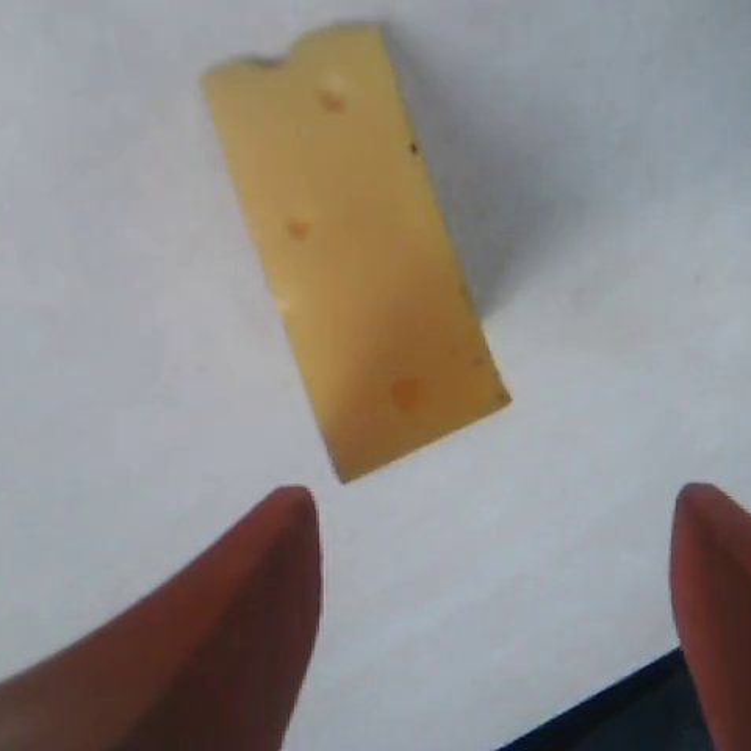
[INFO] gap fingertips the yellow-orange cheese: 0.052 m.
